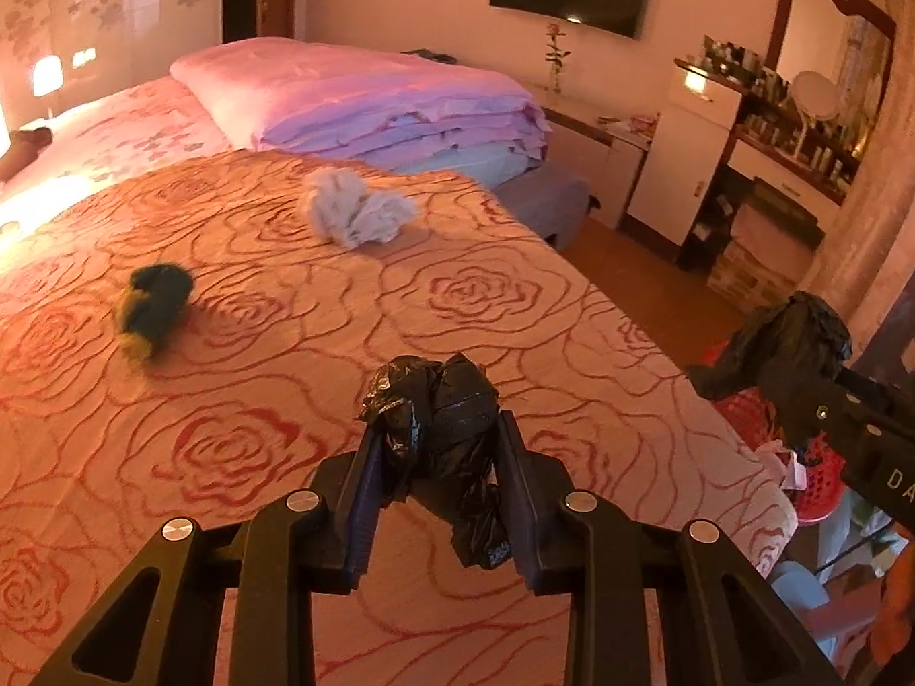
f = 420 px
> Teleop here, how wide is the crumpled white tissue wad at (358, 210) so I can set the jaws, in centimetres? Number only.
4.7
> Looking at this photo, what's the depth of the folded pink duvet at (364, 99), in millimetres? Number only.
736
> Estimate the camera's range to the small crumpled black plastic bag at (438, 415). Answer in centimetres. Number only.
10.7
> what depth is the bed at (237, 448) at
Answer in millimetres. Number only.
169
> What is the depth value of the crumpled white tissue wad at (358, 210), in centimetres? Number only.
27.5
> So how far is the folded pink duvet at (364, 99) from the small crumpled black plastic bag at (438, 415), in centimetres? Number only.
80.1
